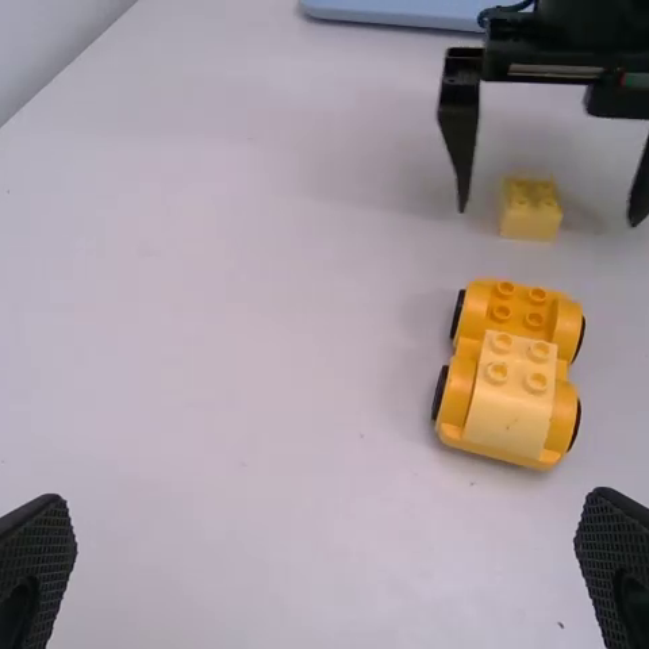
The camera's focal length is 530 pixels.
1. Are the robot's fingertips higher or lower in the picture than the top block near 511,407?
In the picture, the robot's fingertips appear lower than the top block near 511,407.
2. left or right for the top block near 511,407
Hmm, right.
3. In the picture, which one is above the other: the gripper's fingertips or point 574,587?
In the picture, the gripper's fingertips are above point 574,587.
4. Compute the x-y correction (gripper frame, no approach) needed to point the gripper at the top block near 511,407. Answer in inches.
Move the gripper 3.0 inches right and 2.0 inches down.
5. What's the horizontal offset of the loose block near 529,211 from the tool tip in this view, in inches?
Looks like 4.7 inches right.
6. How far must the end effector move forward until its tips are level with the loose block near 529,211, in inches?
Around 9.4 inches to go.
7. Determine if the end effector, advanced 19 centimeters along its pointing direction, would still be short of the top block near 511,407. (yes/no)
No
